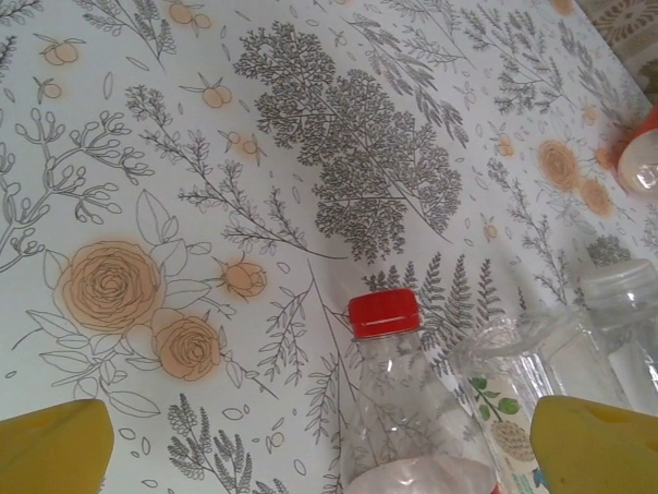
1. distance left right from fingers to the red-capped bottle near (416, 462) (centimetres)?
Right by 3.8cm.
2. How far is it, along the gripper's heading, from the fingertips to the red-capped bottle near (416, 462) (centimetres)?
~4.3cm.
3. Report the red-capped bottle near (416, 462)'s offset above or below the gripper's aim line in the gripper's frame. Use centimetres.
Down by 6.8cm.
